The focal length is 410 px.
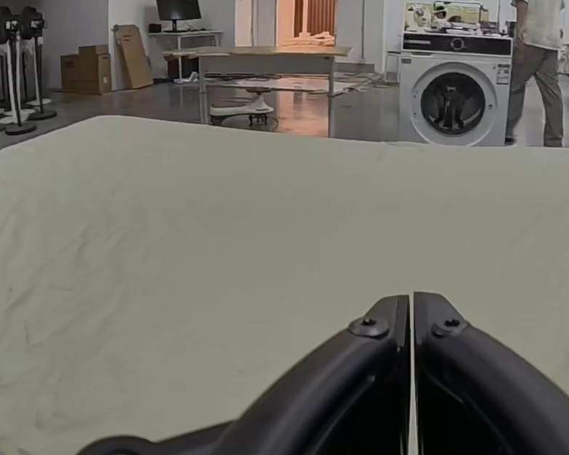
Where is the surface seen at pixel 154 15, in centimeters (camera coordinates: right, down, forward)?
(-219.4, -302.8, 574.6)

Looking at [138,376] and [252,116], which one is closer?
[138,376]

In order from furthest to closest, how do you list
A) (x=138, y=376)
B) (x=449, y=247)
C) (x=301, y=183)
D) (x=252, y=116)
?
(x=252, y=116) > (x=301, y=183) > (x=449, y=247) > (x=138, y=376)

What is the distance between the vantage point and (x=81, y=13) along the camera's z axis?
201.85 inches

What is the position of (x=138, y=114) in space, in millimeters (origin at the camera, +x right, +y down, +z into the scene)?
(-1557, -1059, 4138)

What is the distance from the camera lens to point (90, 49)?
16.631ft

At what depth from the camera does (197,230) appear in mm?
648

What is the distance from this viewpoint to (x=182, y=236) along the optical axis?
63.3 centimetres

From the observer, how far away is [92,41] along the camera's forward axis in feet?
17.152

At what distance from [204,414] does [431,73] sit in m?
2.014

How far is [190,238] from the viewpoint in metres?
0.626

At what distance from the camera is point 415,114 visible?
81.35 inches

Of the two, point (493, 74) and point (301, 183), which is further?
point (493, 74)

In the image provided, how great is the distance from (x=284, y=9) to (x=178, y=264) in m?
7.737

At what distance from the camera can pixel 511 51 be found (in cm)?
173.3

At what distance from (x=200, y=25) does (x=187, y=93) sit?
174.6cm

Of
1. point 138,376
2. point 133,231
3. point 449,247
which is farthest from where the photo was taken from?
point 133,231

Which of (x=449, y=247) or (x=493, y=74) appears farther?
(x=493, y=74)

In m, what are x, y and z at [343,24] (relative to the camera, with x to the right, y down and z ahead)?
(0.902, -3.460, 6.491)

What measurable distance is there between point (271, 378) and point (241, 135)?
846mm

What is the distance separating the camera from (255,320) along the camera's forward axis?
1.511 feet

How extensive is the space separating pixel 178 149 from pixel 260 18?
22.671 ft

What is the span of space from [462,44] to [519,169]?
4.457 feet
